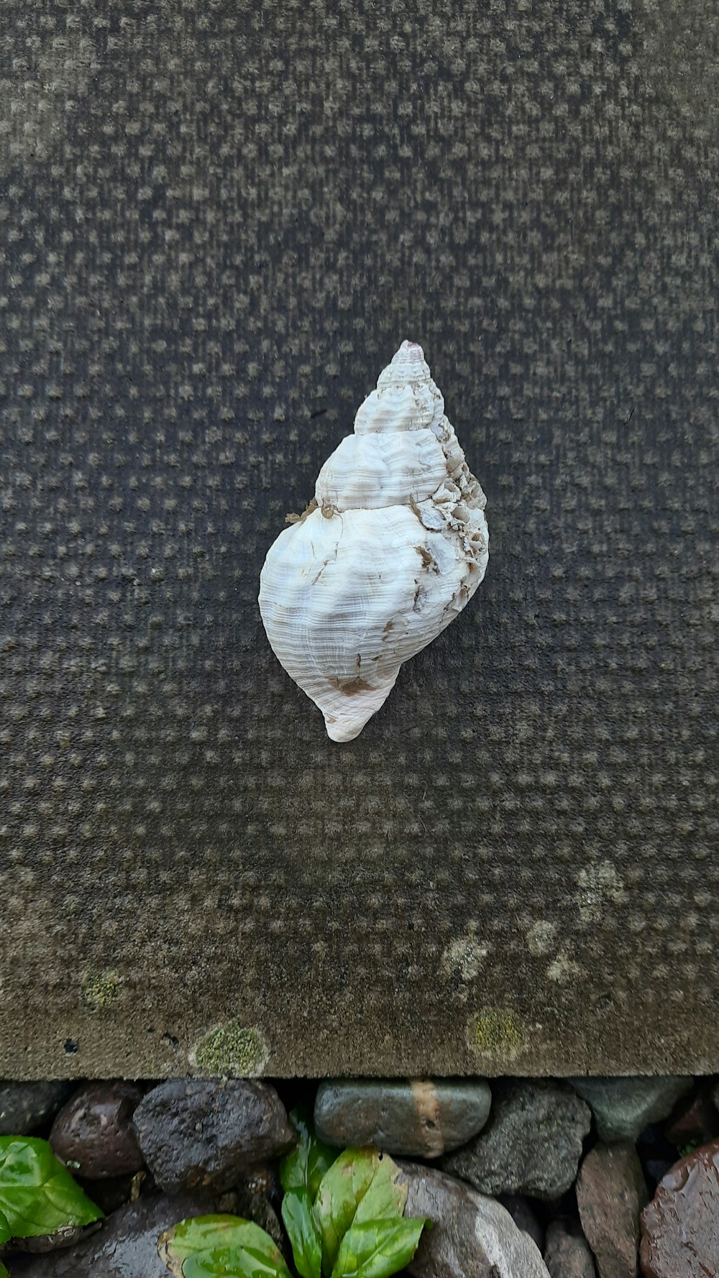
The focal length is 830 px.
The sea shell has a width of 0.039 m.
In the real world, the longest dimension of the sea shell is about 0.079 m.
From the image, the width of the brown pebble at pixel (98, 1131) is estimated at 0.021 m.
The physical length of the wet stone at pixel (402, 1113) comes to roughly 0.037 m.
